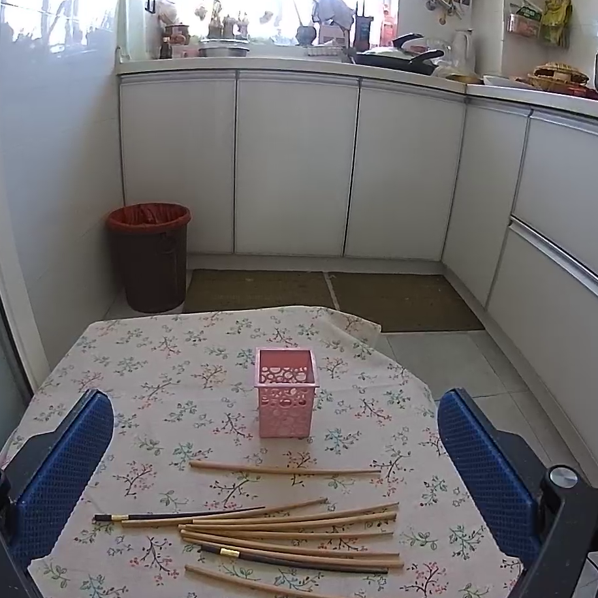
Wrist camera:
> how far away is the bamboo chopstick near (188,567) from the camera in this shot
About 33.2 cm
> What gripper opening do I need for the pink perforated holder?
About 6.9 cm
> What's the end-to-end length of the pink perforated holder?
About 12.1 cm
> Checking: how far is the dark waste bin from my camera right now?
About 110.7 cm
> Tell me which of the pink perforated holder and the wooden chopstick near (188,535) sits nearer to the lens.
The wooden chopstick
